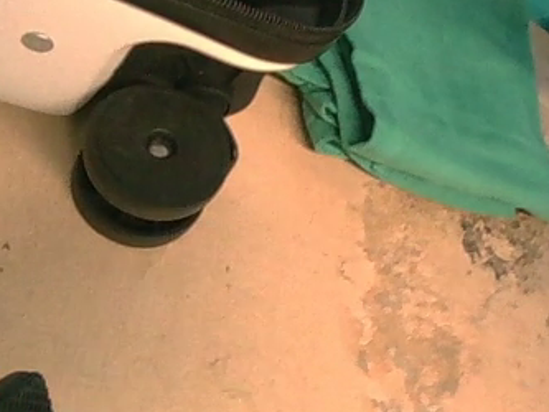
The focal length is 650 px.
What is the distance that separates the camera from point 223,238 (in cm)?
31.2

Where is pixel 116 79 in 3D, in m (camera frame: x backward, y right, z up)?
(-0.269, -0.064, 0.052)

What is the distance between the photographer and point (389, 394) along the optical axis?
0.328 m

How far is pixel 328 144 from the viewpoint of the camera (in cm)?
36.5

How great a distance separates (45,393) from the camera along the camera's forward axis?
102mm

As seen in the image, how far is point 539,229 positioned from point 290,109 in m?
0.233

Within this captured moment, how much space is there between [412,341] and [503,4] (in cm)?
32.5

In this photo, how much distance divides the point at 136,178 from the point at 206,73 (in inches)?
2.60

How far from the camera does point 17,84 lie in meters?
0.258

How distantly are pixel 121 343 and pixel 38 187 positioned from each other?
0.072m

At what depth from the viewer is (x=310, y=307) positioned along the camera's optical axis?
32.4 centimetres

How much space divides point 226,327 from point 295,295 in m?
0.044

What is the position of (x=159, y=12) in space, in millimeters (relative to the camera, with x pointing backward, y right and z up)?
(-217, -38, 65)

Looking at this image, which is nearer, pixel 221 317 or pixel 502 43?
pixel 221 317

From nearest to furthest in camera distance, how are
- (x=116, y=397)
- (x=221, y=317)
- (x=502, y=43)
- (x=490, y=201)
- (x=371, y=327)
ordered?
(x=116, y=397), (x=221, y=317), (x=371, y=327), (x=490, y=201), (x=502, y=43)

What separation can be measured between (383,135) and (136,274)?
0.466 feet

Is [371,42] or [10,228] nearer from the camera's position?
[10,228]

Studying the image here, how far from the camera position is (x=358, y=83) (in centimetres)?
34.7

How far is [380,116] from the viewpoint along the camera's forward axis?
335 mm

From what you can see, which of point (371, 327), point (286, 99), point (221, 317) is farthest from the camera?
point (286, 99)

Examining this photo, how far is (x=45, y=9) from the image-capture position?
21.6cm

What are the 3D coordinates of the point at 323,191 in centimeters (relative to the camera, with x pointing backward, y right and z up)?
(-36.4, 2.8, 0.8)
